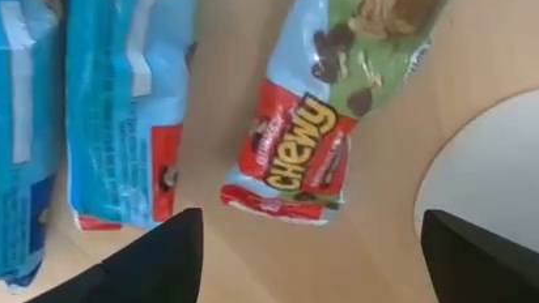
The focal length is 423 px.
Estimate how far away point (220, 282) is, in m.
0.182
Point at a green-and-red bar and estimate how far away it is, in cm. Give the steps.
Location: (352, 75)
Opposite edges: (281, 29), (399, 88)
Span in pixels = sqrt((399 - 281)^2 + (88 - 29)^2) = 132 px
Actual span: about 3.8 cm
Depth = focal length * actual span / span in pixels = 423 * 3.8 / 132 = 12.2 cm
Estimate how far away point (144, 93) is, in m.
0.109
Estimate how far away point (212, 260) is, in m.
0.175
